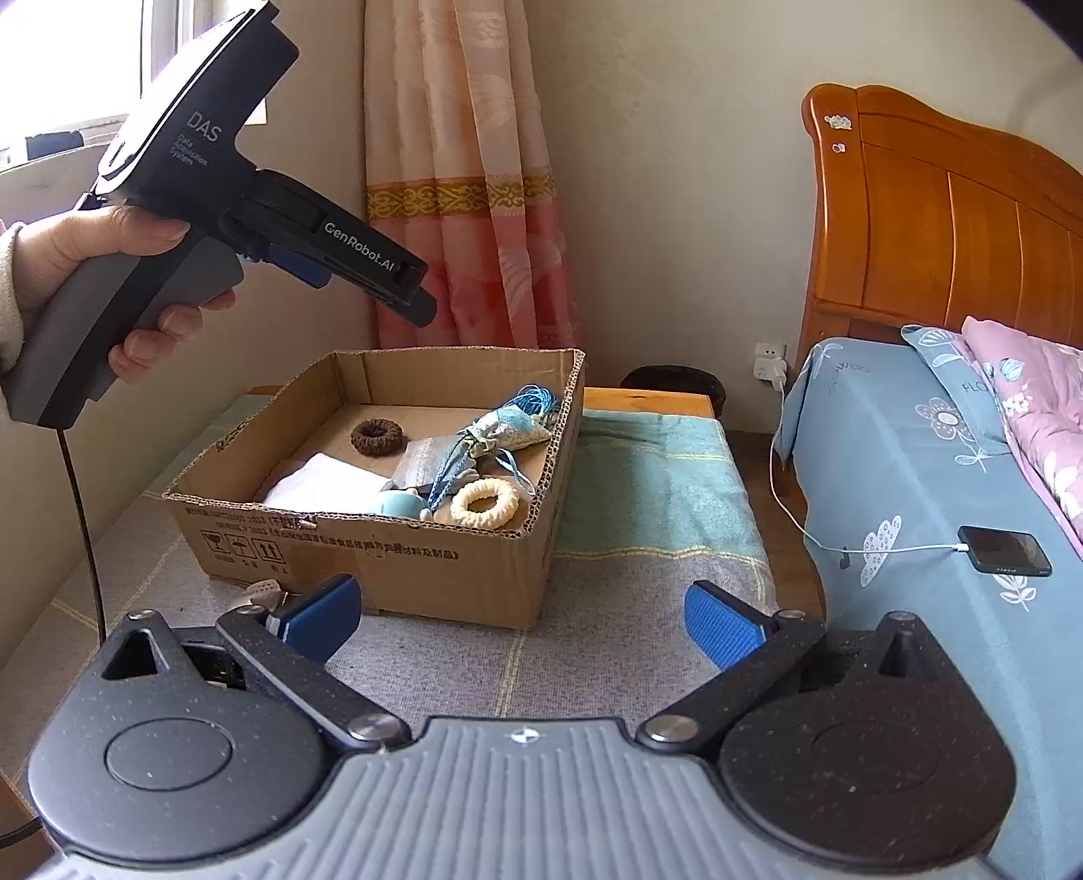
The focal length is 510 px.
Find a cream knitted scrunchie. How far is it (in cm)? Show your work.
Pixel: (491, 487)
Edges: (454, 498), (516, 508)
Apparent span = sqrt((516 - 454)**2 + (508 - 498)**2) = 63 px
True span ~ 4.3 cm
Distance = focal length * true span / apparent span = 510 * 4.3 / 63 = 34.8 cm
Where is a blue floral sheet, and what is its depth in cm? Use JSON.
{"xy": [889, 462], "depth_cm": 60.7}
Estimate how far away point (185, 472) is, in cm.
29.0
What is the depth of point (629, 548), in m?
0.325
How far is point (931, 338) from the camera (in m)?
0.783
